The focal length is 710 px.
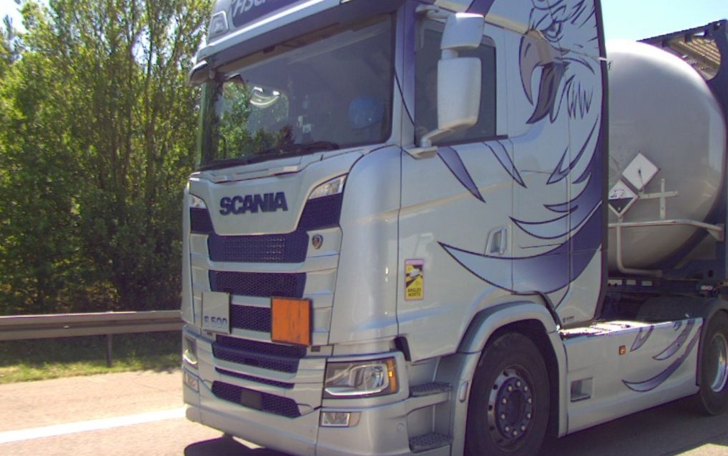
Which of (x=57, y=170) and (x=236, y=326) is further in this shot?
(x=57, y=170)

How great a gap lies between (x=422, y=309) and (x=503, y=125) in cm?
126

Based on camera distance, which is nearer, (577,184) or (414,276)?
(414,276)

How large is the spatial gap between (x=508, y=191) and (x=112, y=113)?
10554mm

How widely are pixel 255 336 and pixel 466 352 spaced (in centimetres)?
178

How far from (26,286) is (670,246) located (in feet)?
36.1

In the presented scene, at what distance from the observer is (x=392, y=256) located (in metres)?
4.60

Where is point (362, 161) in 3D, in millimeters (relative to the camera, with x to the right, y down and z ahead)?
(-17, -428, 4873)

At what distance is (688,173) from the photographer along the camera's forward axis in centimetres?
767

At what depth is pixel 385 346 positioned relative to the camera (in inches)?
183

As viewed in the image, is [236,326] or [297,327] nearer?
[297,327]

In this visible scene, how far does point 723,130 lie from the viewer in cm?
770

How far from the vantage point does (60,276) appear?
1250cm

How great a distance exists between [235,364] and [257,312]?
1.95 ft

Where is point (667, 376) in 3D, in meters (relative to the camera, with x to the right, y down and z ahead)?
(2.75, 1.30, 6.71)

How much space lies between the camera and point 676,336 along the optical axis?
6.76m

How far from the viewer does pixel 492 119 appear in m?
5.43

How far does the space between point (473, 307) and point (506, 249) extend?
1.72 feet

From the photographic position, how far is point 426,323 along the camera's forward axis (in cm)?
454

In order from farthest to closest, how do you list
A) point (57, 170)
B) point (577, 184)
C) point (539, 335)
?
point (57, 170) > point (577, 184) > point (539, 335)

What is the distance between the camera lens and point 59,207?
13.5 metres

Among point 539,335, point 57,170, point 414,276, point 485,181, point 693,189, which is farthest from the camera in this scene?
point 57,170

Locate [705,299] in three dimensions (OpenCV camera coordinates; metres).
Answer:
(3.58, 0.73, 7.86)
